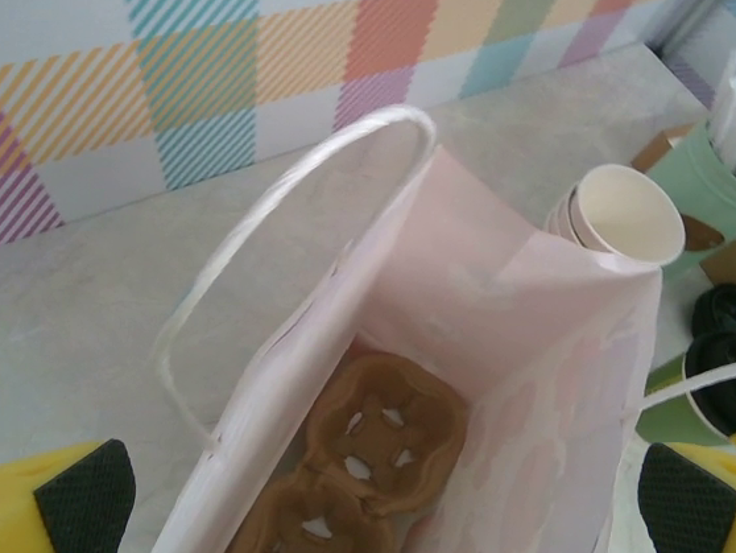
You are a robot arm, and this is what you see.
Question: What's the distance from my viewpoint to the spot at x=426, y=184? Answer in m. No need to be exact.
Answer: 0.23 meters

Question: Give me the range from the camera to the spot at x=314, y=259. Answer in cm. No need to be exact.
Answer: 48 centimeters

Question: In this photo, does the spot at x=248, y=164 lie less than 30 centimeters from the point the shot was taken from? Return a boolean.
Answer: false

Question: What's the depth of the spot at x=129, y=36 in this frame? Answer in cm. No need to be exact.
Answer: 33 centimeters

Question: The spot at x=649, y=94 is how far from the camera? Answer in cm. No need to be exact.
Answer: 71 centimeters

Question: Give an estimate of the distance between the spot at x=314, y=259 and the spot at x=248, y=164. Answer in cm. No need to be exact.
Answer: 12 centimeters

